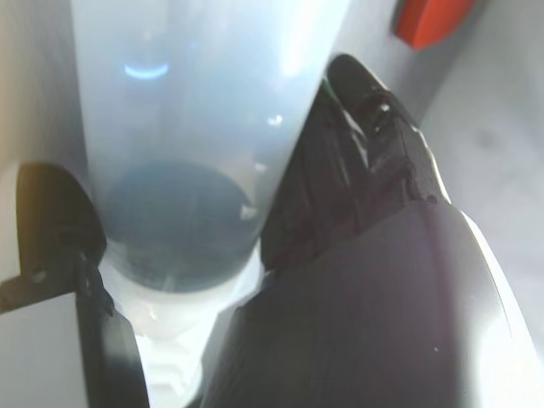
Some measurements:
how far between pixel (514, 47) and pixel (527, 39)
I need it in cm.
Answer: 0.9 centimetres
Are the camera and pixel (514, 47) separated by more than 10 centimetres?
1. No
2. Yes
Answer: 2.
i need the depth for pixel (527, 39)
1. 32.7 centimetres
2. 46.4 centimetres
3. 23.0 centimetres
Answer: 3.
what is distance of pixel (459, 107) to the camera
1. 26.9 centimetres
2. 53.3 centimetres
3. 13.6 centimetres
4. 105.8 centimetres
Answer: 1.
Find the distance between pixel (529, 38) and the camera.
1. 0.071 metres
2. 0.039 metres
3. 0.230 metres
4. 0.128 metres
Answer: 3.
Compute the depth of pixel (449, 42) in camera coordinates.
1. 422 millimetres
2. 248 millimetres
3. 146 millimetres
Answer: 2.
